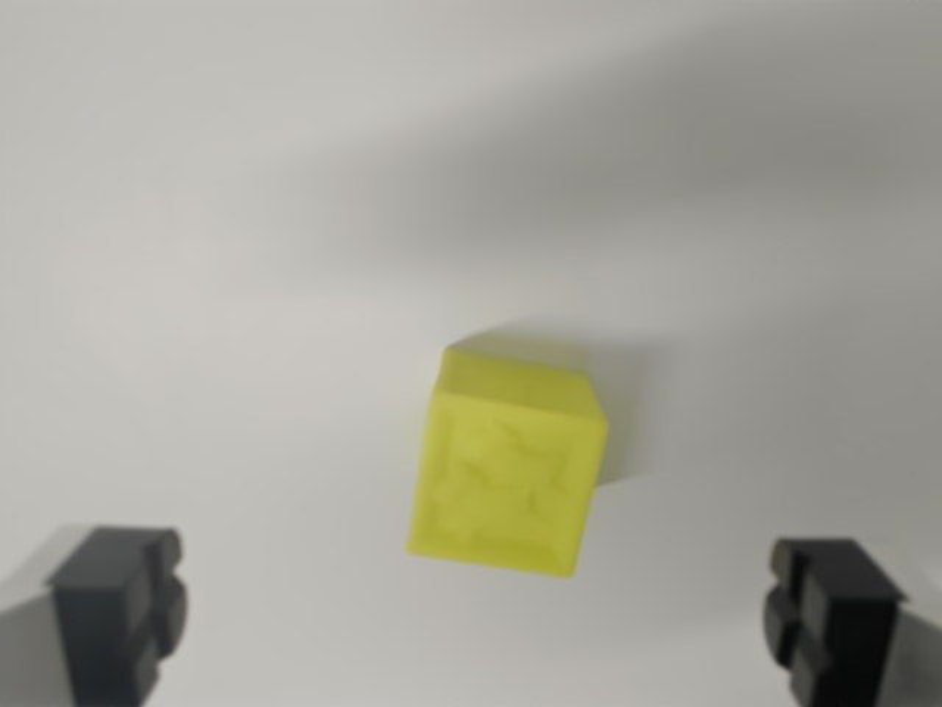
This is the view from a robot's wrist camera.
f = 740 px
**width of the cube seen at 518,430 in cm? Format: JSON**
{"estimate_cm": 5.3}

